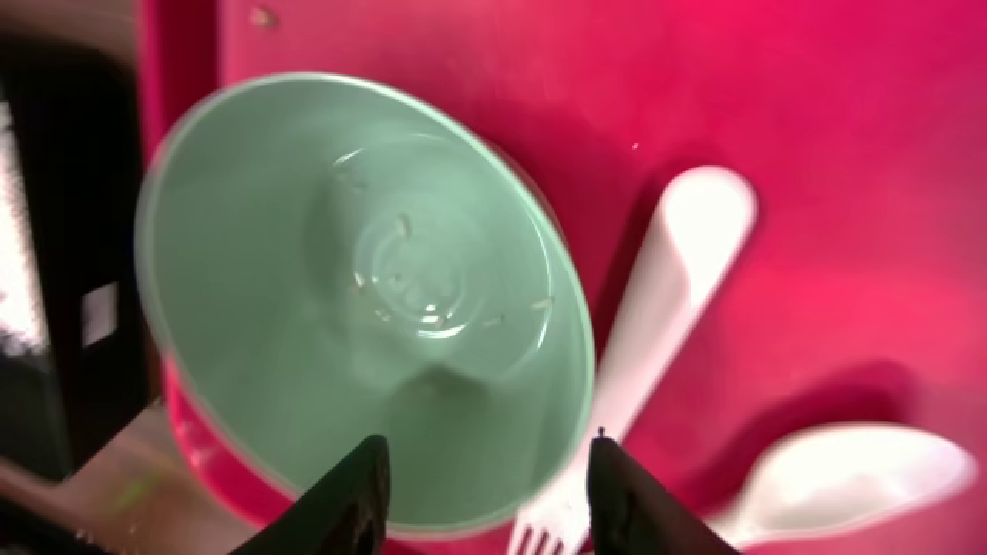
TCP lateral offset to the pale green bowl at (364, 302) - 4.1 cm to the left
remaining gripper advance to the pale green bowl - 7.2 cm
